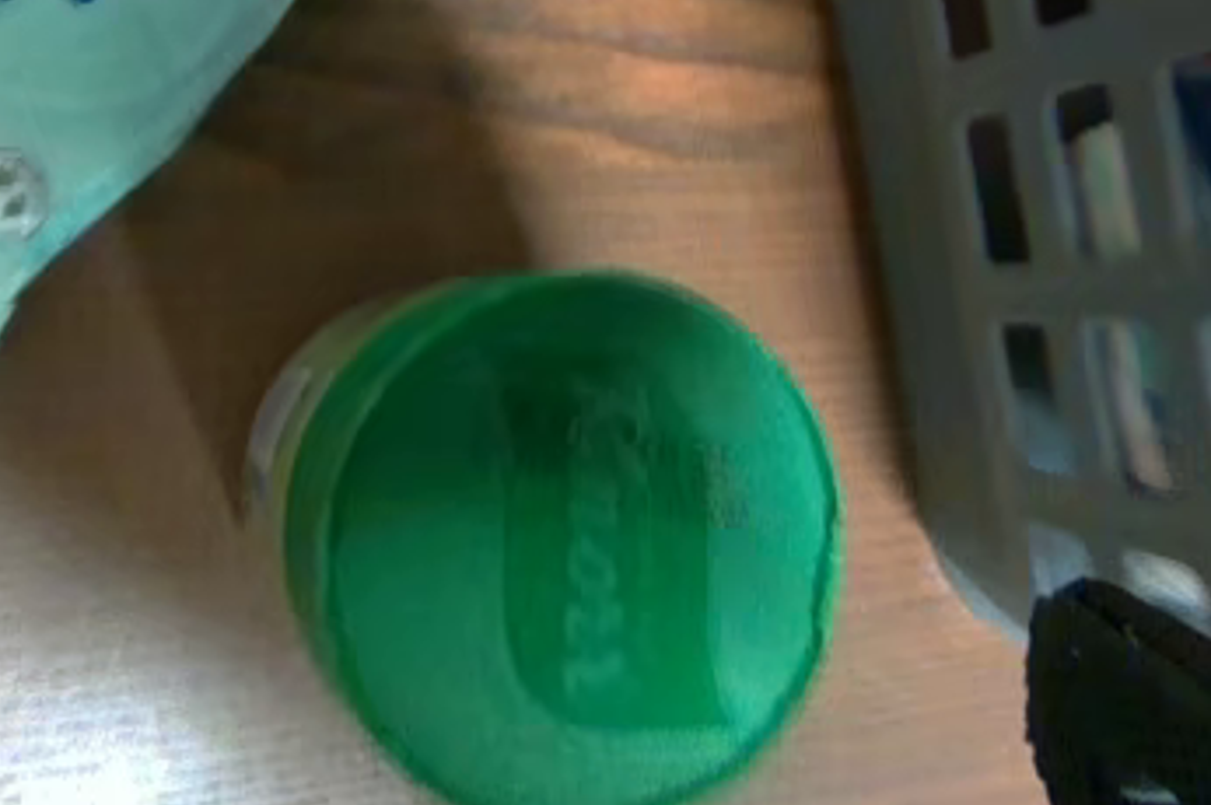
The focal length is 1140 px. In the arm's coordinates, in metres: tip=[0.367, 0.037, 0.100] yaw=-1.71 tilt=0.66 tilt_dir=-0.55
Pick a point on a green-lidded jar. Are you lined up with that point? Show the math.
Green-lidded jar: at (551, 498)
Spot straight below the gripper: (387, 583)
Offset right in the picture ≈ 0.019 m
Offset up in the picture ≈ 0.009 m
Picture right, in the arm's axes = (cos(yaw), sin(yaw)) = (cos(-1.71), sin(-1.71)) = (-0.139, -0.990)
Picture up, in the arm's axes = (-sin(yaw), cos(yaw)) = (0.990, -0.139)
Move = offset right * picture right + offset up * picture up = 0.019 * (-0.139, -0.990) + 0.009 * (0.990, -0.139) = (0.006, -0.020) m
Goal = tip + move = (0.367, 0.037) + (0.006, -0.020) = (0.373, 0.017) m
Distance to move = sqrt(0.006^2 + (-0.020)^2) = 0.021 m
Lined up (within 0.02 m)? 0.021 >= 0.02, so no
